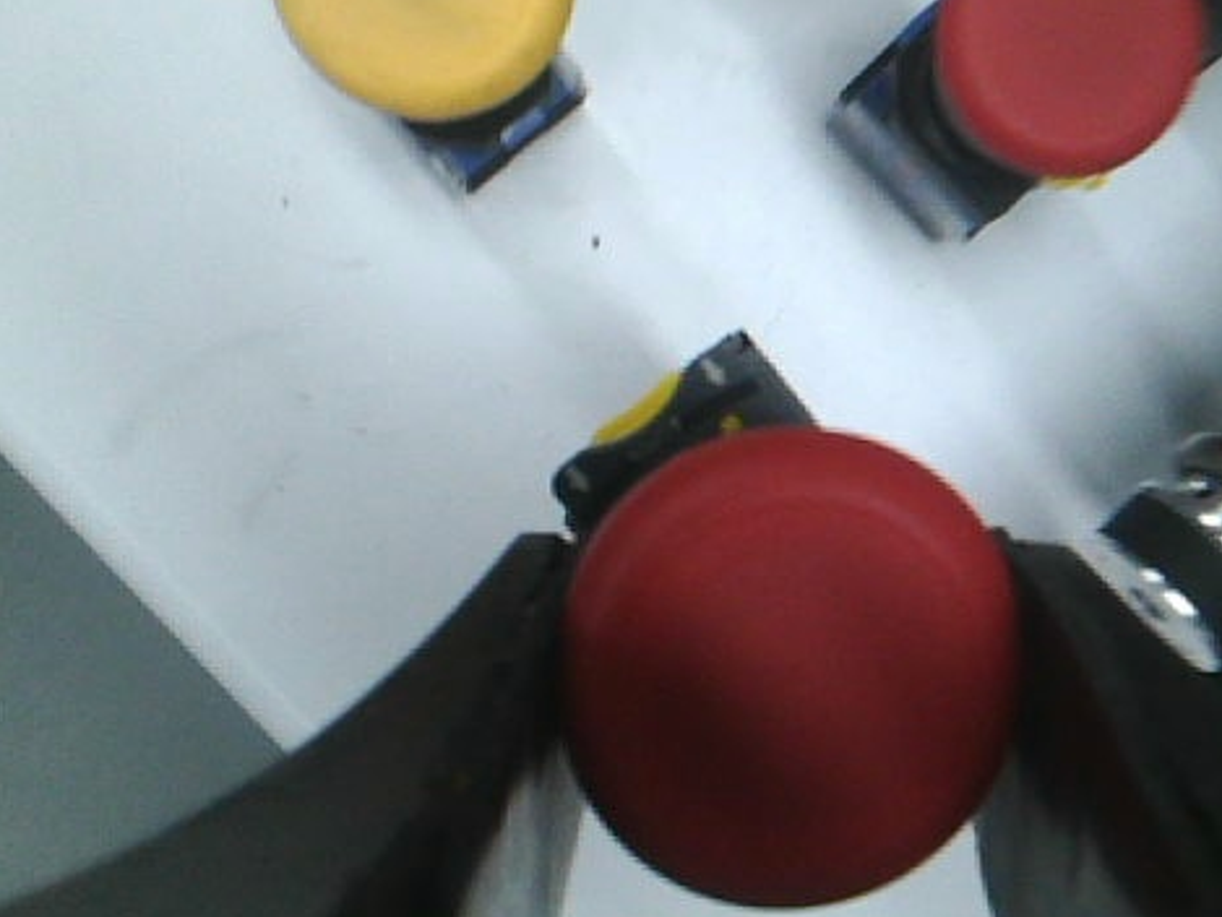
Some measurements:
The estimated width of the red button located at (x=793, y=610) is 4 cm.
